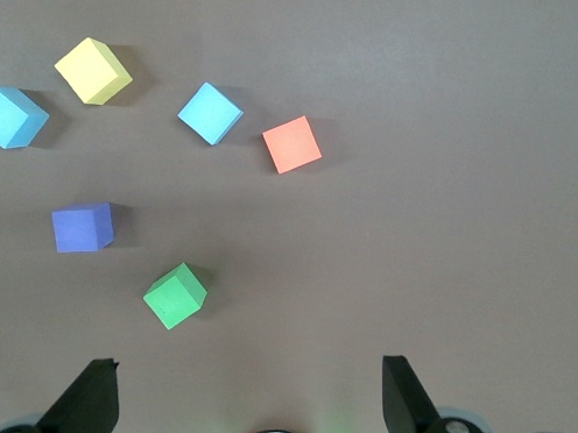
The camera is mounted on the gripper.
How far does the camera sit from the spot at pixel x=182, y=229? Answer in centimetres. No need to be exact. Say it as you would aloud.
Sixty-nine centimetres.
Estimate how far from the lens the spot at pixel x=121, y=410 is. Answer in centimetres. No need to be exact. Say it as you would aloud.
Seventy-six centimetres.
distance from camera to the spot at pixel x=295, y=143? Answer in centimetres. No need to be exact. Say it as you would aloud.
Sixty-one centimetres.
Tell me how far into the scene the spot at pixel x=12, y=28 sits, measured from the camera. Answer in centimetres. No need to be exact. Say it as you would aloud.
Sixty-two centimetres.
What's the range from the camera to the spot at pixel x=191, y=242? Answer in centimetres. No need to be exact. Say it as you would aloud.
Sixty-nine centimetres.
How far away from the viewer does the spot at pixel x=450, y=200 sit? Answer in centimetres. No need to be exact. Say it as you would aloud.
Sixty-eight centimetres.
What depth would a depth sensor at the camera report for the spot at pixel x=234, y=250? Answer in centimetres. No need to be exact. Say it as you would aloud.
Seventy centimetres.
